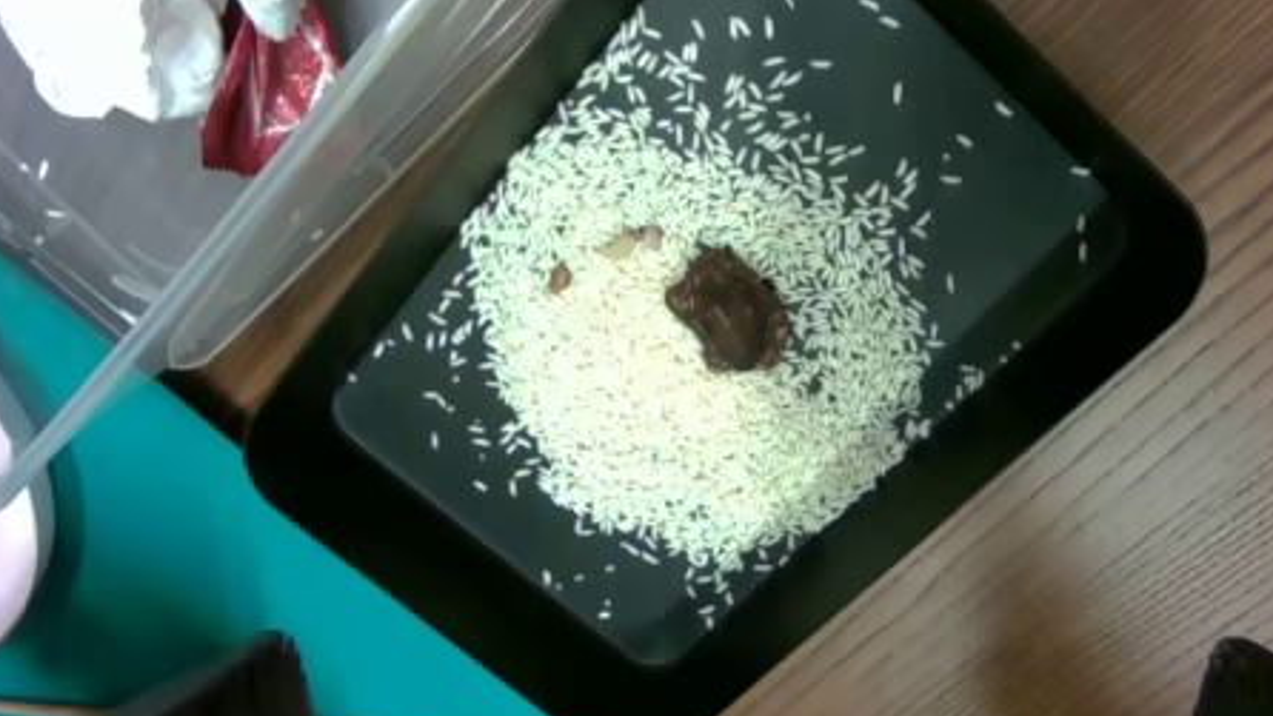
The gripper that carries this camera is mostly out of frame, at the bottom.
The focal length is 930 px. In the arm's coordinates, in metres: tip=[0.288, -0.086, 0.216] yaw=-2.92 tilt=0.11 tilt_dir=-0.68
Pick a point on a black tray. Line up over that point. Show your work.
Black tray: at (632, 674)
Spot straight below the gripper: (797, 225)
Gap right in the picture ≈ -0.061 m
Gap up in the picture ≈ -0.180 m
Picture right, in the arm's axes = (cos(yaw), sin(yaw)) = (cos(-2.92), sin(-2.92)) = (-0.976, -0.220)
Picture up, in the arm's axes = (-sin(yaw), cos(yaw)) = (0.220, -0.976)
Move = gap right * picture right + gap up * picture up = -0.061 * (-0.976, -0.220) + (-0.180) * (0.220, -0.976) = (0.020, 0.189) m
Target = tip + move = (0.288, -0.086) + (0.020, 0.189) = (0.308, 0.103) m
Distance to move = sqrt(0.020^2 + 0.189^2) = 0.190 m
Lined up before the move (within 0.02 m)? 0.190 >= 0.02, so no
